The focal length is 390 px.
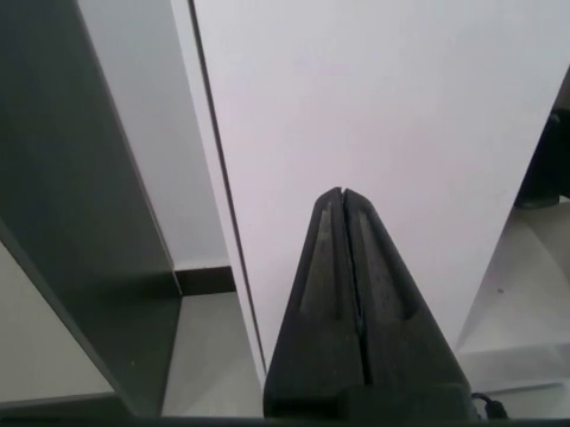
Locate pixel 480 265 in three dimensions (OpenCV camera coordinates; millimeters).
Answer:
(203, 54, 389)

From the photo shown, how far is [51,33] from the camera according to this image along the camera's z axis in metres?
0.421

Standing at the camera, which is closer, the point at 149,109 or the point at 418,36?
the point at 418,36

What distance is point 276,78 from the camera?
25.8 centimetres

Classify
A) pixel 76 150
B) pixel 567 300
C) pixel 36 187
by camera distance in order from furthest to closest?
1. pixel 567 300
2. pixel 76 150
3. pixel 36 187

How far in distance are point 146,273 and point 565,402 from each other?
28.02 inches

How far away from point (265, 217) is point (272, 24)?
155 mm

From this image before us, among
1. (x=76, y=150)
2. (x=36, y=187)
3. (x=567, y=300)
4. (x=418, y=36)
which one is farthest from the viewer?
(x=567, y=300)

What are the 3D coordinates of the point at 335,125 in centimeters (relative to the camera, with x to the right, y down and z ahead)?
(3.7, -6.4, 28.1)

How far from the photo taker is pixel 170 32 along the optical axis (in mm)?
501

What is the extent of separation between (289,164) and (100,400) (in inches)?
17.28

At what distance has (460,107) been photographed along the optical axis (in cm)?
27.6

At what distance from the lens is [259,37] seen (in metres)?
0.241

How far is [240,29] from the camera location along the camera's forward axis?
23.8cm

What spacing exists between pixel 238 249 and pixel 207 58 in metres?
0.172

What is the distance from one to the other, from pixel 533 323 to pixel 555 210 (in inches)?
7.79

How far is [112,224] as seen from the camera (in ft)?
1.737

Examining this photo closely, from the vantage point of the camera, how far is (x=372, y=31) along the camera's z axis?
0.241 metres

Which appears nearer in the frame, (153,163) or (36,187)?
(36,187)

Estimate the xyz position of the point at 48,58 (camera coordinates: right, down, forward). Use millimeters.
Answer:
(-242, -159, 413)

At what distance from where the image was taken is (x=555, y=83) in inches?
10.48

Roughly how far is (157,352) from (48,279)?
31.0 cm

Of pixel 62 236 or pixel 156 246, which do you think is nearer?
pixel 62 236
